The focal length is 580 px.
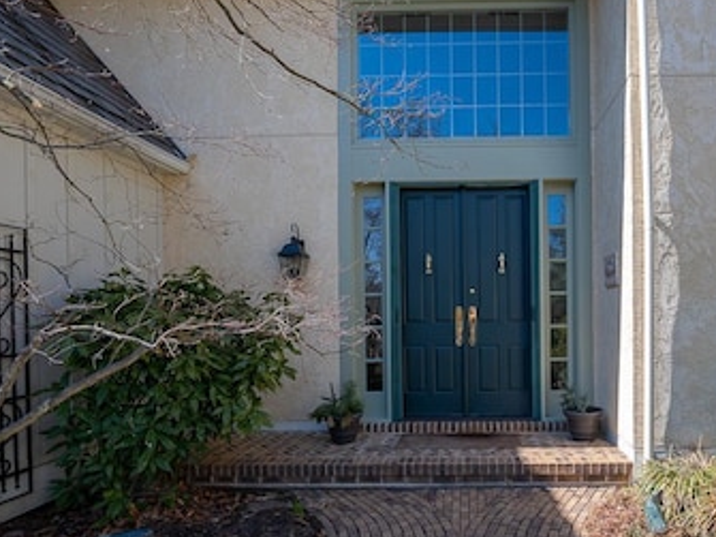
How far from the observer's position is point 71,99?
204 inches

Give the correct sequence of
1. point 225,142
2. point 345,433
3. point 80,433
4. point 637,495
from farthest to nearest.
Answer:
1. point 225,142
2. point 345,433
3. point 80,433
4. point 637,495

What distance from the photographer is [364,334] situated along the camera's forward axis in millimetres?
6117

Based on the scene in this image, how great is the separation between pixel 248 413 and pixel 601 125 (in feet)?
14.2

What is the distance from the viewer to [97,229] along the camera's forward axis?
5919mm

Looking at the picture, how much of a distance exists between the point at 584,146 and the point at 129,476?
519 cm

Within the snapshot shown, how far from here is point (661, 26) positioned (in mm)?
4578

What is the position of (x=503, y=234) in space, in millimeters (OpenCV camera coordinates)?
(1640, -370, 6279)

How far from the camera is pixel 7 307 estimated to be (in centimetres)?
493

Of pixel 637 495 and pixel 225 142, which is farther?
pixel 225 142

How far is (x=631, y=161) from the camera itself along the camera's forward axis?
15.2ft

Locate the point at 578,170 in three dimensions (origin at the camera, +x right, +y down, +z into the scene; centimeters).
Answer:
(239, -105, 602)

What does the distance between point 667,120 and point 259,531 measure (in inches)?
174

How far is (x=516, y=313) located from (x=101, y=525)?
4180 millimetres

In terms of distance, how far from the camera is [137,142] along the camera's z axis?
221 inches

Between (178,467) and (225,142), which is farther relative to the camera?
(225,142)

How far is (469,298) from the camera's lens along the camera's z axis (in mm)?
6302

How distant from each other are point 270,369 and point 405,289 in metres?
2.31

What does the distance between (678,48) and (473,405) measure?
3.94 meters

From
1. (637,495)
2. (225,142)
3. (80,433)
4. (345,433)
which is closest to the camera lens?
(637,495)

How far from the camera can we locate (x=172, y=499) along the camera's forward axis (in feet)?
14.7

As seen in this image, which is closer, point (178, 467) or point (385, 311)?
point (178, 467)

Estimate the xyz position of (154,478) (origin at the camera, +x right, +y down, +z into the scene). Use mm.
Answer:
(-1475, 1603, 4622)
